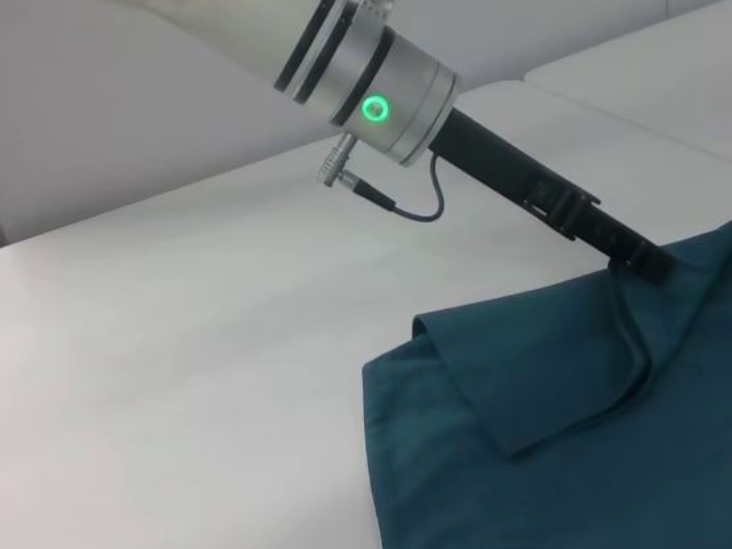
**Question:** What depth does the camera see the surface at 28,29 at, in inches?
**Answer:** around 28.6 in

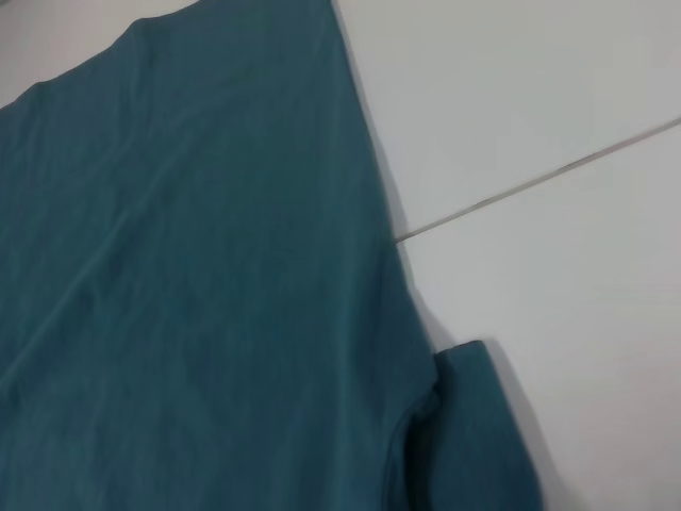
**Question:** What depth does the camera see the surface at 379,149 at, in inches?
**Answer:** around 13.9 in

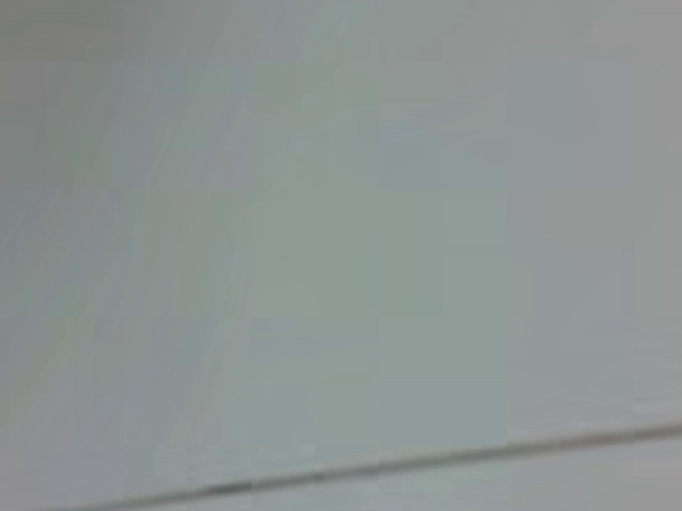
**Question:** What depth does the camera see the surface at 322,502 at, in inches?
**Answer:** around 14.1 in

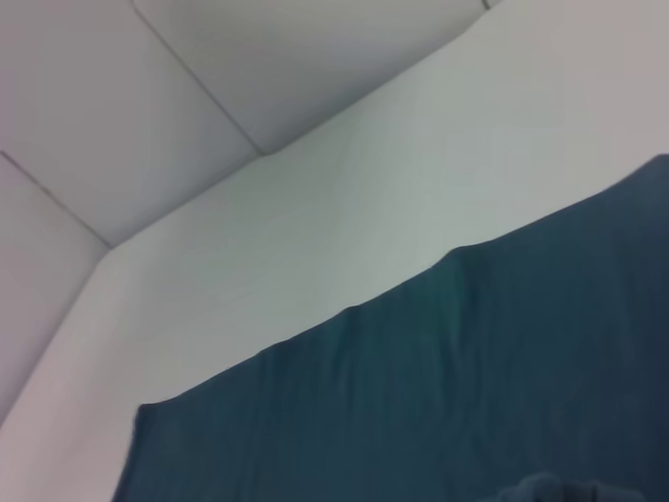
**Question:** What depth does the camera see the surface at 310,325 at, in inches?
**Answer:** around 22.3 in

